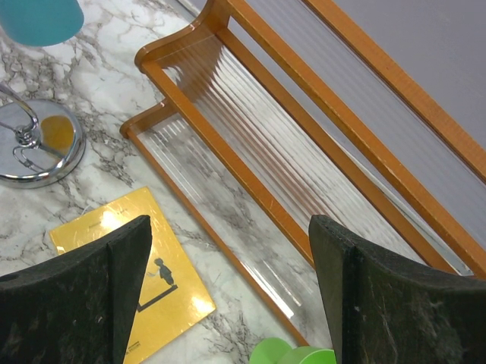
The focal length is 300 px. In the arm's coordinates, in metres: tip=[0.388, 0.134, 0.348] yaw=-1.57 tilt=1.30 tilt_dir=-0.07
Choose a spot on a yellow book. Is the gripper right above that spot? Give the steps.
Yellow book: pixel (175, 301)
Where the gripper would land: (183, 282)
Gap right in the picture ≈ -0.009 m
Gap up in the picture ≈ -0.026 m
Picture right, in the arm's axes = (cos(yaw), sin(yaw)) = (cos(-1.57), sin(-1.57)) = (0.001, -1.000)
Picture up, in the arm's axes = (-sin(yaw), cos(yaw)) = (1.000, 0.001)
Move = gap right × picture right + gap up × picture up = -0.009 × (0.001, -1.000) + (-0.026) × (1.000, 0.001) = (-0.026, 0.009) m
Target = tip + move = (0.388, 0.134) + (-0.026, 0.009) = (0.362, 0.143) m
Length of the move = √((-0.026)² + 0.009²) = 0.028 m
Lined up (within 0.02 m)? 0.028 ≥ 0.02, so no
